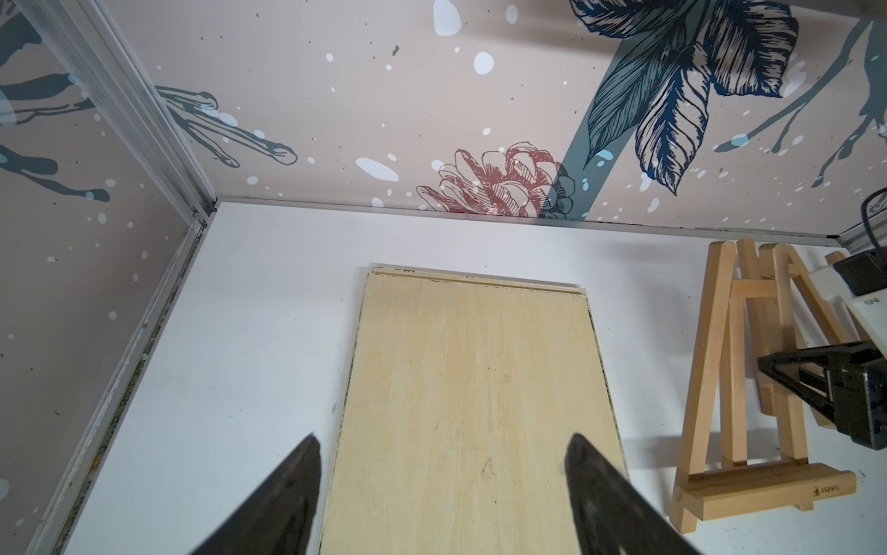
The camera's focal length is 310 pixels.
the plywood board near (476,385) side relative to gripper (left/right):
right
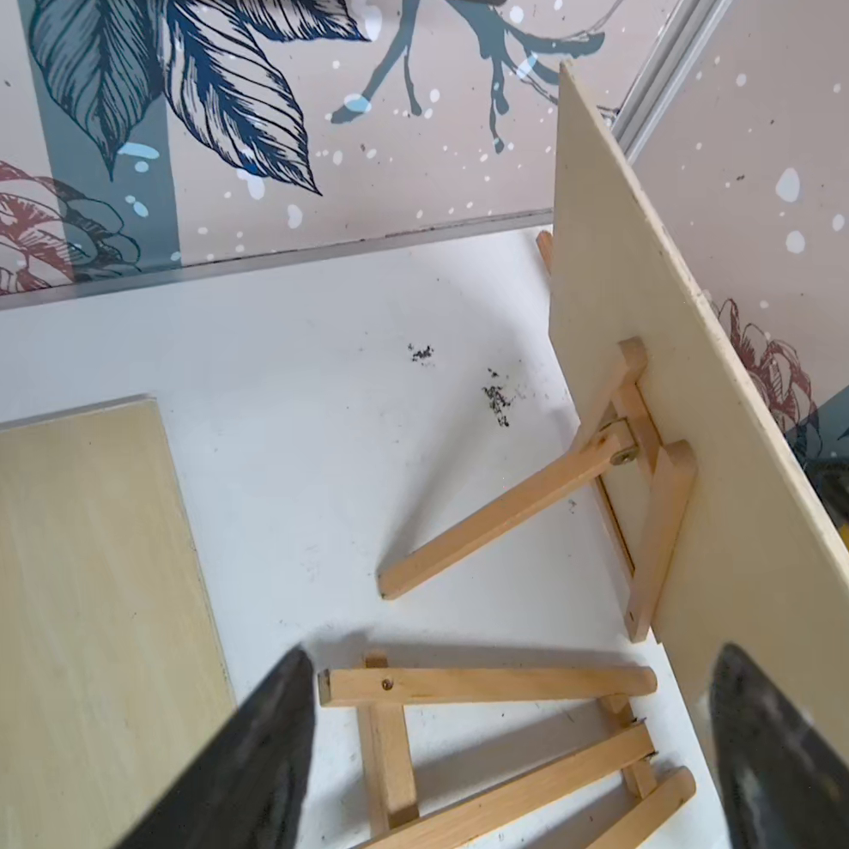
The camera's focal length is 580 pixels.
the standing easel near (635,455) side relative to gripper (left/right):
right
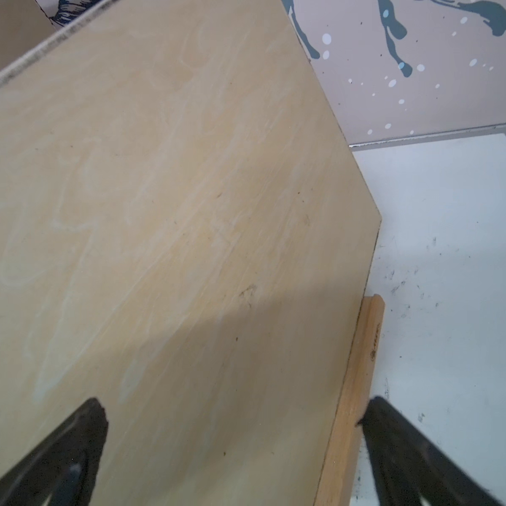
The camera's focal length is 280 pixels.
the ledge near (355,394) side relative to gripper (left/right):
right
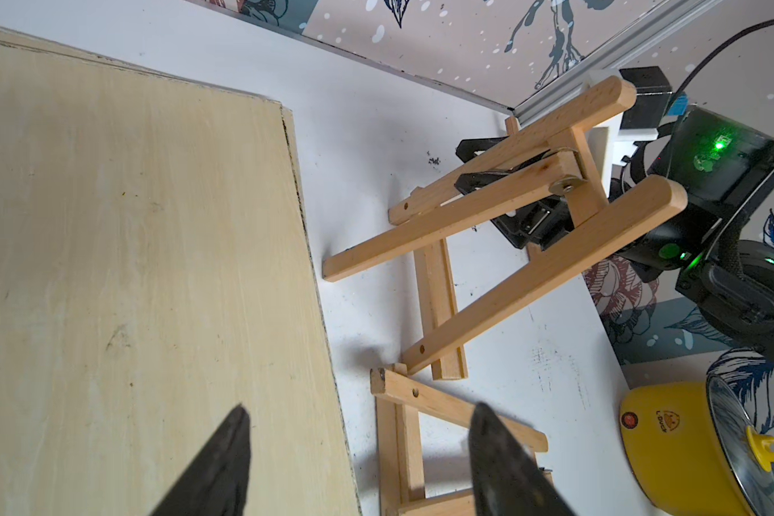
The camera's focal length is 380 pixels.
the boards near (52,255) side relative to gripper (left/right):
left
